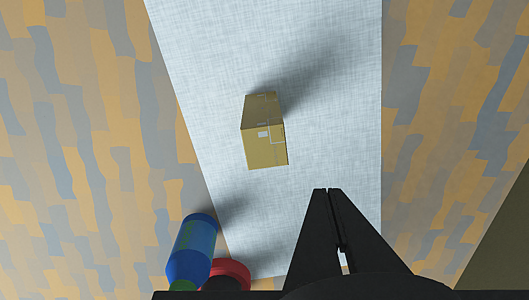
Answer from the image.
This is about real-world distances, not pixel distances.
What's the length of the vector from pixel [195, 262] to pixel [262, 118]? 0.191 m
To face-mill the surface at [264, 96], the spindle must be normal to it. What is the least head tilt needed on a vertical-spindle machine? 90°
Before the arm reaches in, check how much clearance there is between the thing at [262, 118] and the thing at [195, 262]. 0.147 m
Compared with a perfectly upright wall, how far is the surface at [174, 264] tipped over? 31°
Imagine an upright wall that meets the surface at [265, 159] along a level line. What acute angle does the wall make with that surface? 90°
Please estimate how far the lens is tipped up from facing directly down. 26°
